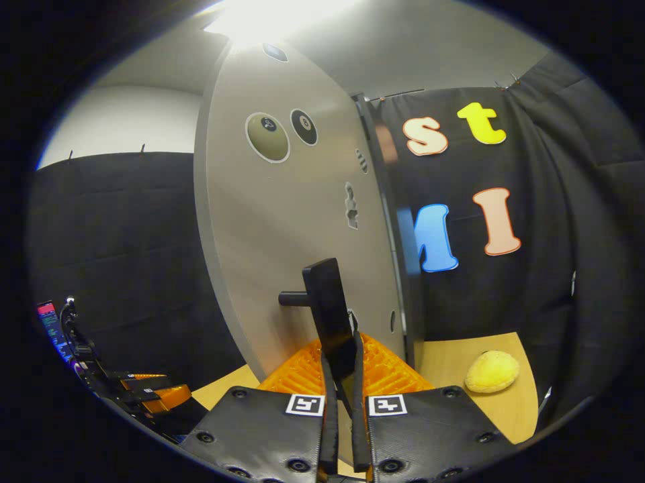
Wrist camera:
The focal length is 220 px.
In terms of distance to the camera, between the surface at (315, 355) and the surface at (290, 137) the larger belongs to the surface at (290, 137).
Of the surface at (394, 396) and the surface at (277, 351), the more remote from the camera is the surface at (277, 351).
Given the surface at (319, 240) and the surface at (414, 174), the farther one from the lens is the surface at (414, 174).
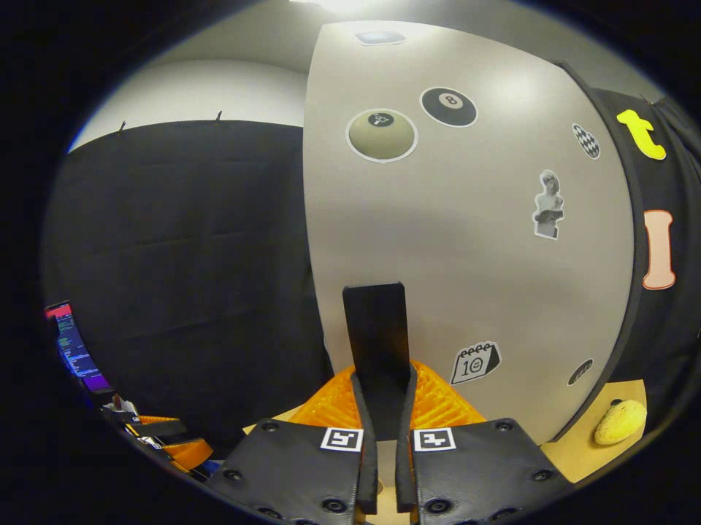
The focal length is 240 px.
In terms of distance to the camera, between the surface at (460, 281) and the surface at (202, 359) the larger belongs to the surface at (202, 359).
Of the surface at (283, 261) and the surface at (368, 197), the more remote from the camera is the surface at (283, 261).
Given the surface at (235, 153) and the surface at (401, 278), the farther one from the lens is the surface at (235, 153).
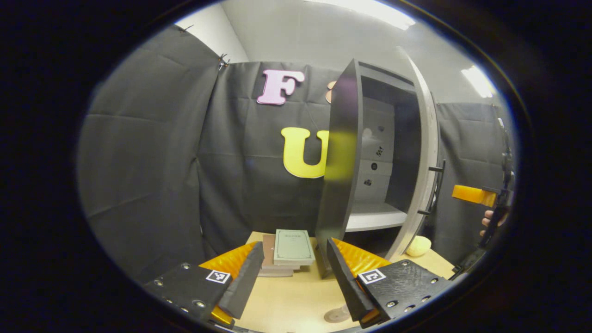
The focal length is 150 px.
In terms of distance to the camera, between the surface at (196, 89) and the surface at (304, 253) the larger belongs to the surface at (196, 89).
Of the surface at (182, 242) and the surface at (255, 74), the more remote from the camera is the surface at (255, 74).
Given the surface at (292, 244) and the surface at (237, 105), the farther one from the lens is the surface at (237, 105).
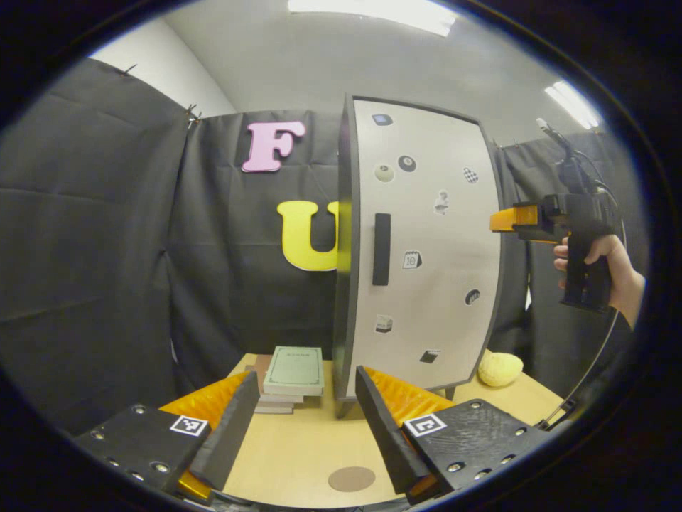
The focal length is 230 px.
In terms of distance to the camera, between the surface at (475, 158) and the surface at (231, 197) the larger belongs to the surface at (231, 197).
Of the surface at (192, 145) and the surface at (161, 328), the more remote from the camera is the surface at (192, 145).
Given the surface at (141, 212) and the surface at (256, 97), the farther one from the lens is the surface at (256, 97).
